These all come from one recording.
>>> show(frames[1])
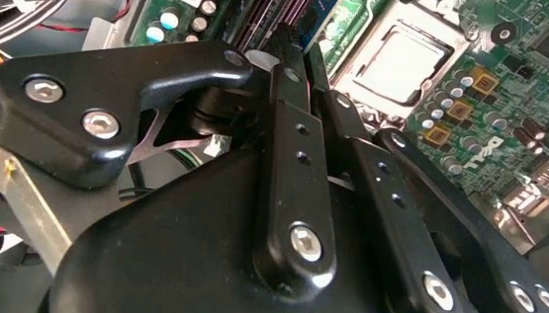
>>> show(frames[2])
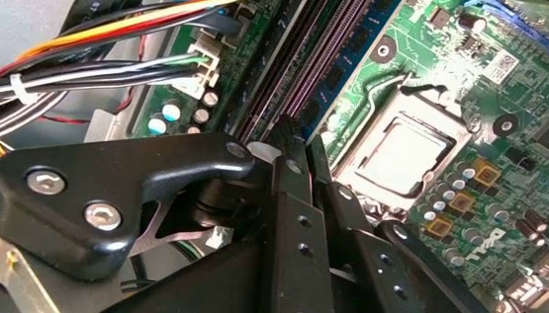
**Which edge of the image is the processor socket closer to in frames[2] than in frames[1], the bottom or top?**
Bottom

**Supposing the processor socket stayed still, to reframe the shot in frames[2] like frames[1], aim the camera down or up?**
Down

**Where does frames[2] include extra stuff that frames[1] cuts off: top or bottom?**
Top

